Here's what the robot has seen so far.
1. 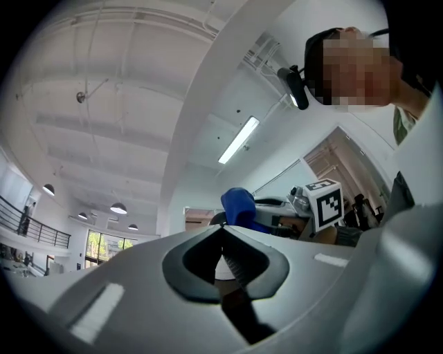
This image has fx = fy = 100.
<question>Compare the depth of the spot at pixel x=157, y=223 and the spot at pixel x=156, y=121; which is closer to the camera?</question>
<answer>spot at pixel x=156, y=121</answer>
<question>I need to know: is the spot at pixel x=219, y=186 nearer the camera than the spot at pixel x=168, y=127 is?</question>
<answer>No</answer>
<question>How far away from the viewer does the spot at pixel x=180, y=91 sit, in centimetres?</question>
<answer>159</answer>
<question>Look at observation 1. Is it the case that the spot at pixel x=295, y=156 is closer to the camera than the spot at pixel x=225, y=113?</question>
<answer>Yes</answer>
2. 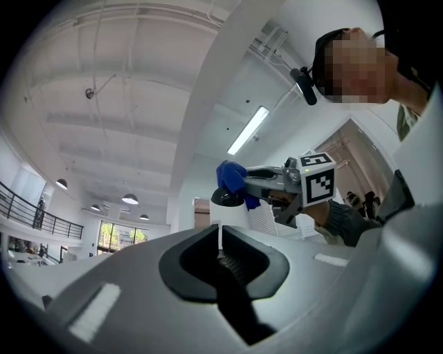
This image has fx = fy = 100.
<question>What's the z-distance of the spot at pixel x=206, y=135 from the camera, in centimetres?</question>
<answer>274</answer>
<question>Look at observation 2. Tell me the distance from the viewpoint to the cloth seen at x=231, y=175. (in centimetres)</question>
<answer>20</answer>
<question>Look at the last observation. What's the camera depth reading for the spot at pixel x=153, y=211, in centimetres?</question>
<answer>504</answer>
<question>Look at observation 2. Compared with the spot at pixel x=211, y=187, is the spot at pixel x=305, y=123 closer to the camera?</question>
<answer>Yes</answer>
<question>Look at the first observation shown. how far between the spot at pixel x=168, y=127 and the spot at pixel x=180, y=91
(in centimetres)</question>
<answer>86</answer>
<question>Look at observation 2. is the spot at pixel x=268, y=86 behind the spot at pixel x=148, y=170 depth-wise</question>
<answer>No</answer>
